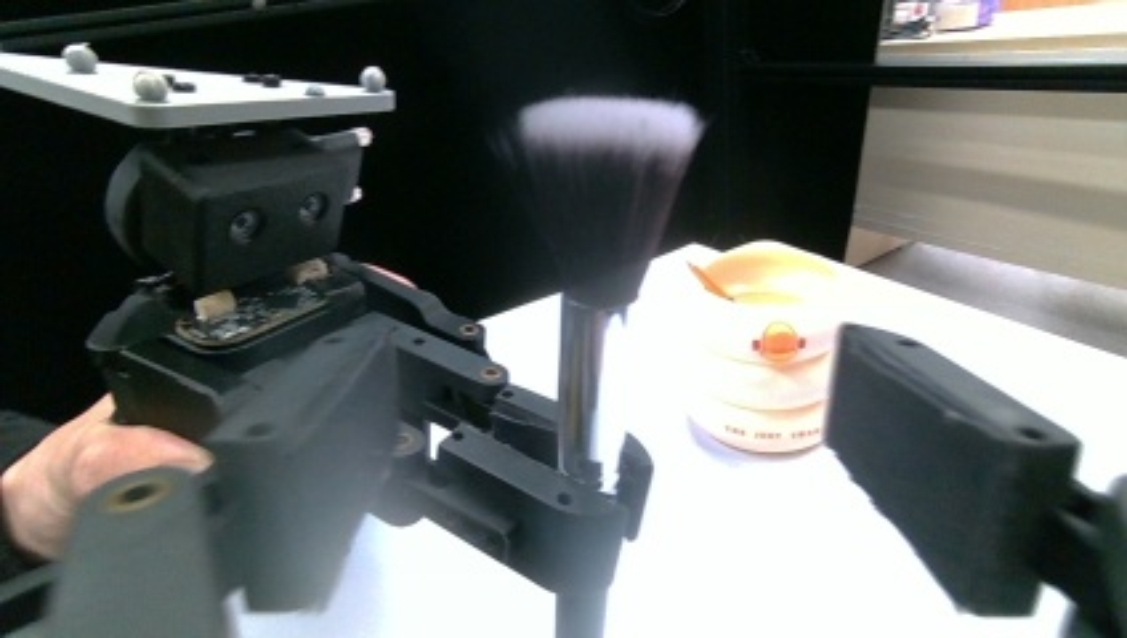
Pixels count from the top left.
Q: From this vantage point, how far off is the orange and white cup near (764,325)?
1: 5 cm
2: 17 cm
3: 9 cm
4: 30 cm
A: 4: 30 cm
